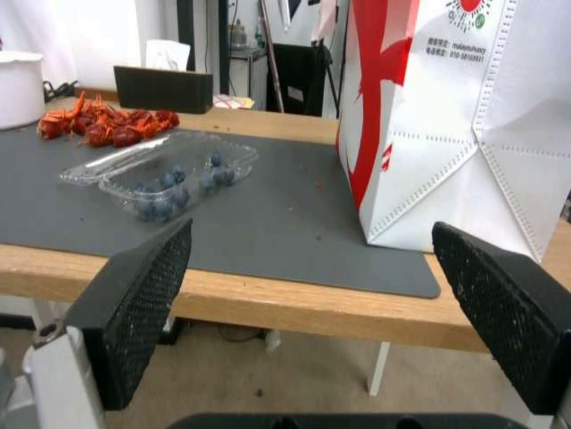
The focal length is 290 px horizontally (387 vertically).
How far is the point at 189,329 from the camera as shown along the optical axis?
1.29m

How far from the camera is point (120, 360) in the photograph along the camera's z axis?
0.07 m

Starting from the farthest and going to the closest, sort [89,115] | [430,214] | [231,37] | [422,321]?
1. [231,37]
2. [89,115]
3. [430,214]
4. [422,321]

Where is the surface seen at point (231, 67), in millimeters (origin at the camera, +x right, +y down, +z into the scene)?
(-350, -712, 1818)

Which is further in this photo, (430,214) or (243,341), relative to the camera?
(243,341)

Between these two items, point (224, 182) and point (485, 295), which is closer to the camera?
point (485, 295)

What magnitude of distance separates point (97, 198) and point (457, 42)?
42.1cm

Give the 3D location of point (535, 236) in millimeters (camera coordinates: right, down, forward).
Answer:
(272, 15, 314)

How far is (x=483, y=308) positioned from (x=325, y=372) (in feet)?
3.89

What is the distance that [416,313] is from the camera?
0.25 m

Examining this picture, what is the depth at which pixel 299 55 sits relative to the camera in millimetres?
2580

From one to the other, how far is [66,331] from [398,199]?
29.4 centimetres

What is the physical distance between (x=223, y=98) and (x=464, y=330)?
983 millimetres

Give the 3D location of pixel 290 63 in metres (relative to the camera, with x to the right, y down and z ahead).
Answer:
(0.037, -1.057, 2.639)

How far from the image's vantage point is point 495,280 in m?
0.08

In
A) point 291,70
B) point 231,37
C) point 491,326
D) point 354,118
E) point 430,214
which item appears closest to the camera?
point 491,326

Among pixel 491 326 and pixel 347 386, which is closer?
pixel 491 326

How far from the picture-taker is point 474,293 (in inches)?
3.71

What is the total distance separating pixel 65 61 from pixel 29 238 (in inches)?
29.74

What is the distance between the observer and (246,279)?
27.2 cm

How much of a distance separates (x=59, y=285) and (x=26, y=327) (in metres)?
1.35

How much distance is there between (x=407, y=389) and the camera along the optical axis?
45.67 inches

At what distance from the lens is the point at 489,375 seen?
1257mm
